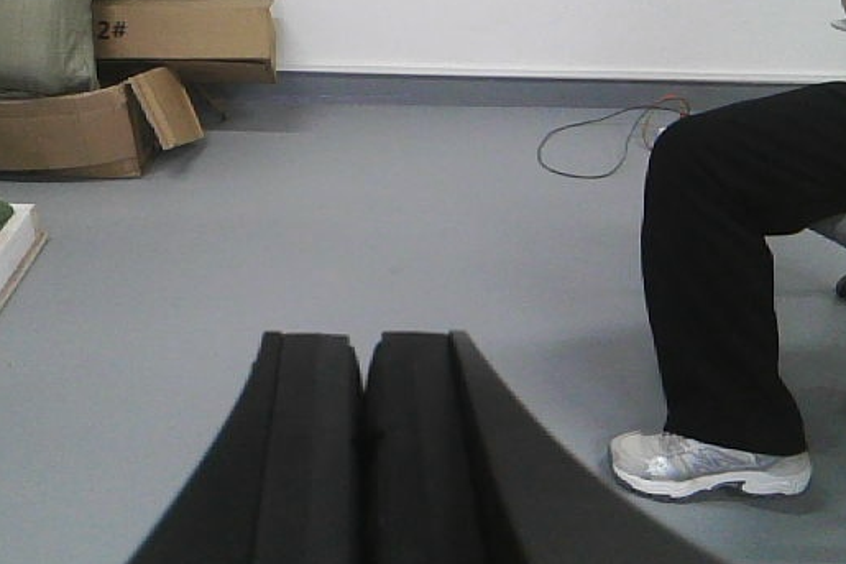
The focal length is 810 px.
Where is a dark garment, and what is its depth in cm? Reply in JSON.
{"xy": [743, 173], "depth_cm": 116.7}
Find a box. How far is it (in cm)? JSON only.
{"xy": [206, 36], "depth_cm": 221.6}
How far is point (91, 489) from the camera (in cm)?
123.1
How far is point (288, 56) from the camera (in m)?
2.55
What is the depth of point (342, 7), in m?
2.46
